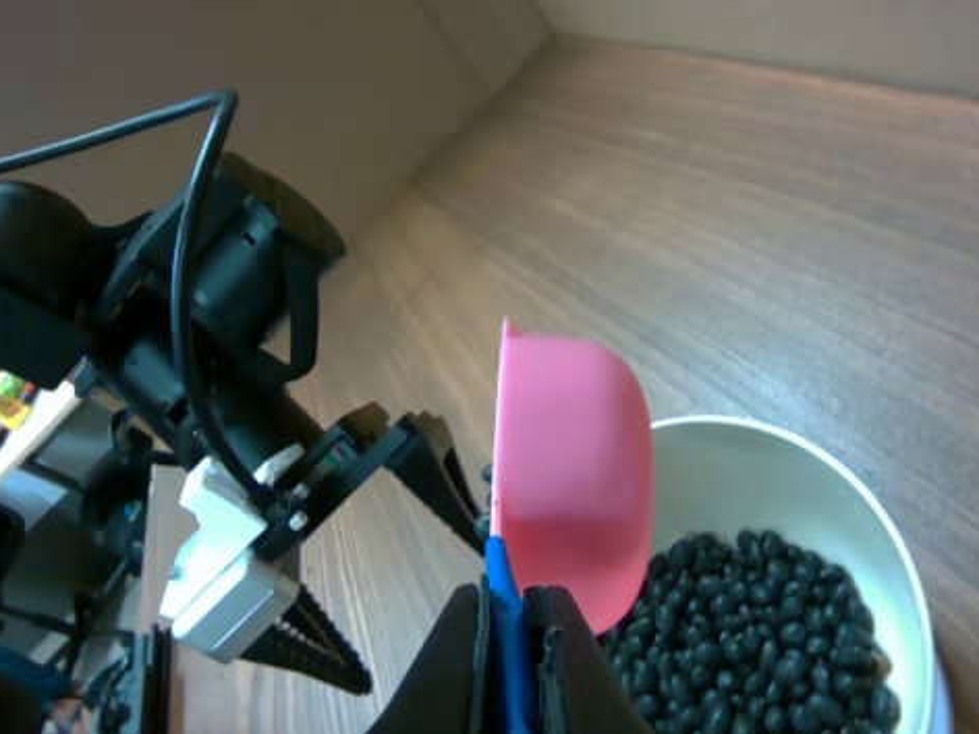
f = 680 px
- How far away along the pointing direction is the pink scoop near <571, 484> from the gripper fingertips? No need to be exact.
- Approximately 3 cm.
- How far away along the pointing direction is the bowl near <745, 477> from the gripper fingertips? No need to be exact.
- Approximately 16 cm.
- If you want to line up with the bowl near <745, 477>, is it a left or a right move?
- Right, as far as I can tell.
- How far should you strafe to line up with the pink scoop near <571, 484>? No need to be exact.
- That's 1 cm to the right.
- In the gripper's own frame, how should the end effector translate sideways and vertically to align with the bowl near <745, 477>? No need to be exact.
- The gripper should go 9 cm to the right and 8 cm down.
